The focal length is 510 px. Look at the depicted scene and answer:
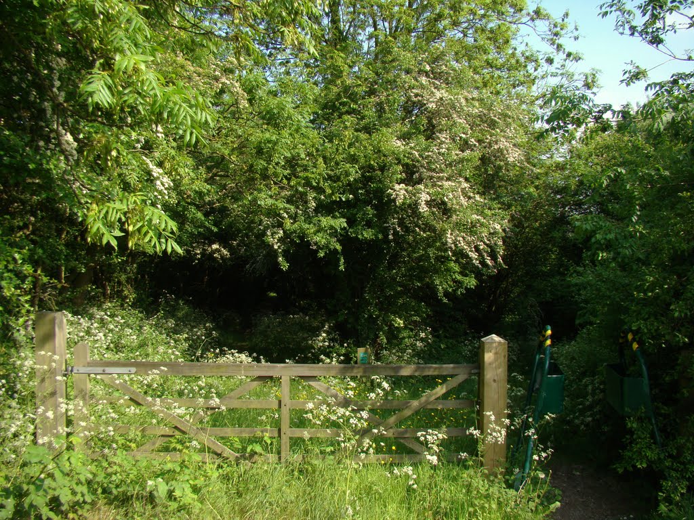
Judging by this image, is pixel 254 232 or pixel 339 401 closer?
pixel 339 401

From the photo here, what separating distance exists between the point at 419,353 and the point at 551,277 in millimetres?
4541

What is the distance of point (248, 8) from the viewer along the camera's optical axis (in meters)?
5.92

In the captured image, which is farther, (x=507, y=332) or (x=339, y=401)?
(x=507, y=332)

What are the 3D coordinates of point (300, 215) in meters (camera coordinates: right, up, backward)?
(-0.82, 0.78, -9.07)

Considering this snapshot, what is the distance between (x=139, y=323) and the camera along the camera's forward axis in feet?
30.7

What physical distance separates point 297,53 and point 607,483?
11.6 metres

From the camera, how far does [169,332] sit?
9.73 m

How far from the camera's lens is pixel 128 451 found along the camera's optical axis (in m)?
4.35

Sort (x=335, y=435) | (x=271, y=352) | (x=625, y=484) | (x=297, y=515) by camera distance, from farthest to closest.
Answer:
(x=271, y=352), (x=625, y=484), (x=335, y=435), (x=297, y=515)

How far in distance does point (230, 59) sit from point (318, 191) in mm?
2989

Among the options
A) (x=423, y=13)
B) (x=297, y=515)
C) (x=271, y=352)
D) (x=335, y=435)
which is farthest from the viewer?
(x=423, y=13)

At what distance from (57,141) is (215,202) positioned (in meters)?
4.67

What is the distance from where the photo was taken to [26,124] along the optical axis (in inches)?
221

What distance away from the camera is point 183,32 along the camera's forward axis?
612 cm

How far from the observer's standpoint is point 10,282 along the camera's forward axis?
5.50 meters

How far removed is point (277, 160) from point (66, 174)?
3663 mm

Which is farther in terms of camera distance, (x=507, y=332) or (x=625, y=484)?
(x=507, y=332)

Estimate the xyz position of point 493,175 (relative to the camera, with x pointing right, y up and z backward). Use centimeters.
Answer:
(321, 187, -1129)

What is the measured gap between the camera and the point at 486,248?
32.8ft

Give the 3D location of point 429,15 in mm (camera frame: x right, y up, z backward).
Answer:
(2241, 6668, -13961)

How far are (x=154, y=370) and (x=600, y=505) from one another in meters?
4.40

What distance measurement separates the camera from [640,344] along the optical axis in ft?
16.5
